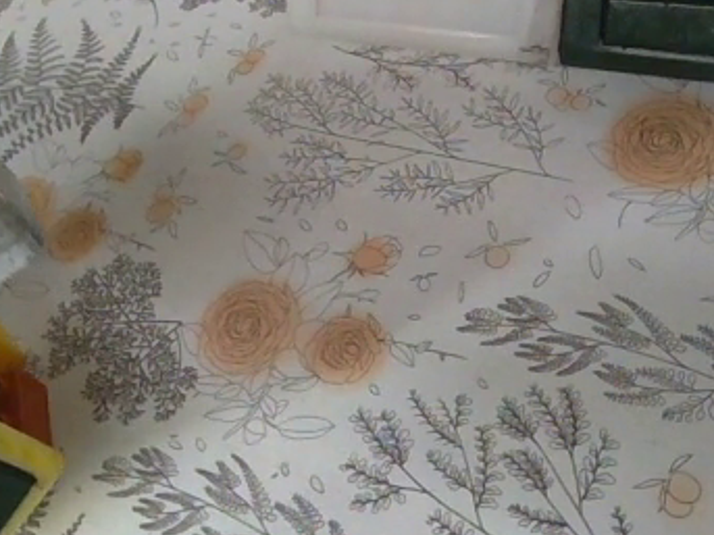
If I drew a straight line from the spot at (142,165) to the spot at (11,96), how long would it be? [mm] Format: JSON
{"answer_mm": 113}
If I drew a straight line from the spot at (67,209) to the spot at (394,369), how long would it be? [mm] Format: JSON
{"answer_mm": 182}
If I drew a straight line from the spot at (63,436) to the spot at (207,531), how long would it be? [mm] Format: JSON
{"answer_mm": 75}
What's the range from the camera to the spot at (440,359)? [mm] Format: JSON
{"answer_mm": 286}
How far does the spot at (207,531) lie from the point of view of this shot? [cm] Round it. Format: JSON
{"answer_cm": 28}
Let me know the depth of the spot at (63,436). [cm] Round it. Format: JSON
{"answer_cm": 32}
